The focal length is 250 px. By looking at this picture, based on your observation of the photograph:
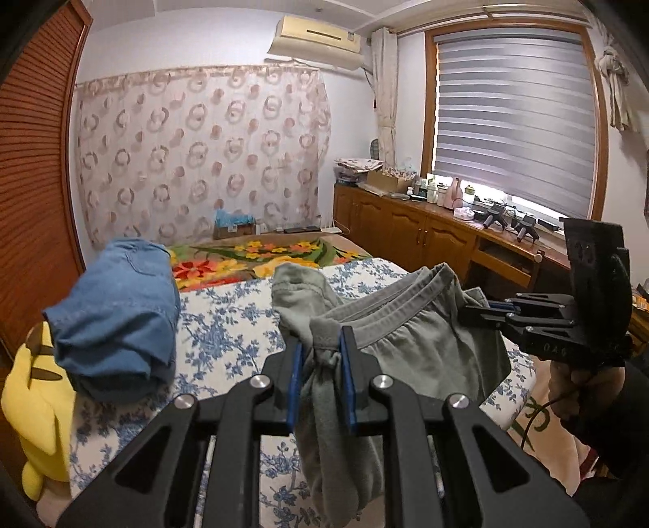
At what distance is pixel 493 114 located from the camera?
4.015 feet

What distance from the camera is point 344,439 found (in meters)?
0.095

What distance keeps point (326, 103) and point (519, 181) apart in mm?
1764

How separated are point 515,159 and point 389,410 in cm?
190.0

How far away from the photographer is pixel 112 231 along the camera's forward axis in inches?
59.30

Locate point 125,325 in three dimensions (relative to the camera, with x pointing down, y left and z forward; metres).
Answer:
(0.060, 0.210, 0.198)

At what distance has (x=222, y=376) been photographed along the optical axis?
277 mm

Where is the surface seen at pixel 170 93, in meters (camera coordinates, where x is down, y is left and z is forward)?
(-1.385, 1.193, 1.309)

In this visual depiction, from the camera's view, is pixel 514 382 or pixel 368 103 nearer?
pixel 514 382

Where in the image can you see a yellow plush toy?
(37, 398)

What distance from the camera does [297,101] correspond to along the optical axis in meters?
1.829

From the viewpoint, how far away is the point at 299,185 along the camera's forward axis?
216.8 centimetres

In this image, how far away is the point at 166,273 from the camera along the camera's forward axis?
0.324m

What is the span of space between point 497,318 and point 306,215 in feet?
7.348

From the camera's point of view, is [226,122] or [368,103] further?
[368,103]

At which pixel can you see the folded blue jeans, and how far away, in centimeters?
(118, 317), 19.5 centimeters

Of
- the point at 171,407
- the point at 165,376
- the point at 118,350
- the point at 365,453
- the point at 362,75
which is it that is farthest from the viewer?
the point at 362,75

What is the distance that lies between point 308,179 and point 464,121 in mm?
1475

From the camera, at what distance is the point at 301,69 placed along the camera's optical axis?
1.693 m
